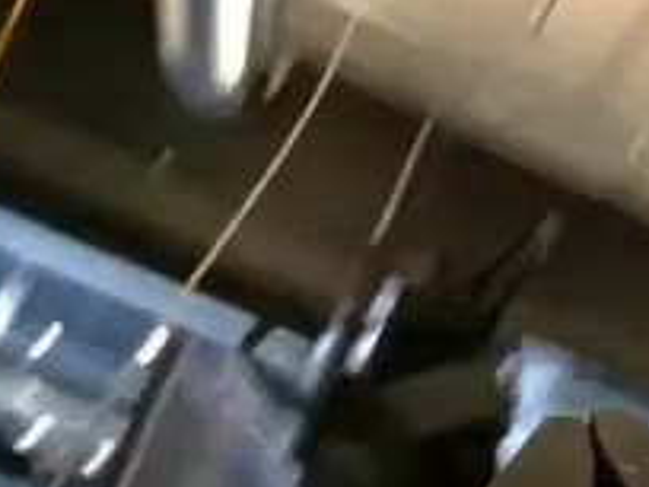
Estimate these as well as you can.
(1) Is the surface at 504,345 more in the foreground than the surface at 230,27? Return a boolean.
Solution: True
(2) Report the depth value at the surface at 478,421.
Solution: 0.43 m.
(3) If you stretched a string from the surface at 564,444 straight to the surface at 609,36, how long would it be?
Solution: 2.58 m.
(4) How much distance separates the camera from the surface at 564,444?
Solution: 0.09 m.
